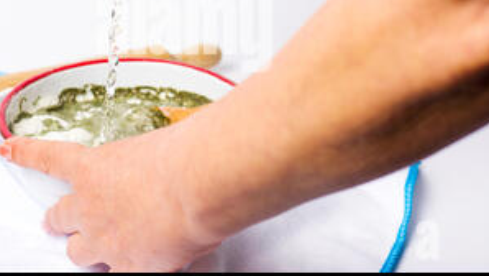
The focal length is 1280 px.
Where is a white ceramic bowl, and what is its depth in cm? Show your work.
Location: (99, 78)
Endpoints: (4, 137), (210, 71)
Apparent size = sqrt((210 - 4)^2 + (137 - 71)^2) = 216 px
Real size: about 16.5 cm
Distance from the camera = focal length * real size / apparent size = 1280 * 16.5 / 216 = 97.8 cm
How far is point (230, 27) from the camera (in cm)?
125.8
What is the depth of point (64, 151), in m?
0.829
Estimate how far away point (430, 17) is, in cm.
64.2
